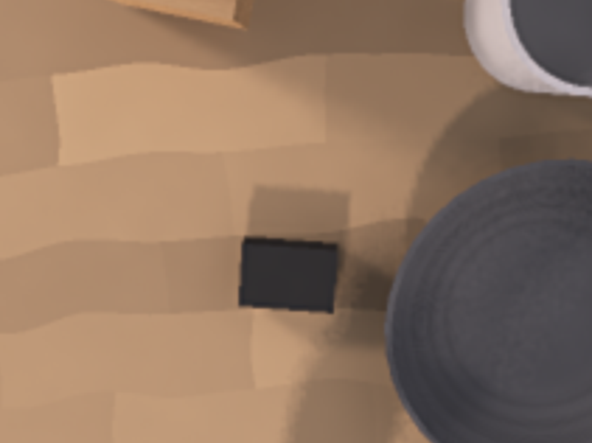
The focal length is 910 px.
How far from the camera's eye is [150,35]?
0.426 m

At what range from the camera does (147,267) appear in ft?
1.455

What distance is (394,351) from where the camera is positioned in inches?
16.30

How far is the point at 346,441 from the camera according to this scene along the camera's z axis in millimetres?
455

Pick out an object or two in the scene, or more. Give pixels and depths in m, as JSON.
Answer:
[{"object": "bowl", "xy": [556, 323], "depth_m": 0.438}, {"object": "block", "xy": [287, 276], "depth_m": 0.421}]

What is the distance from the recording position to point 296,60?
1.399 ft
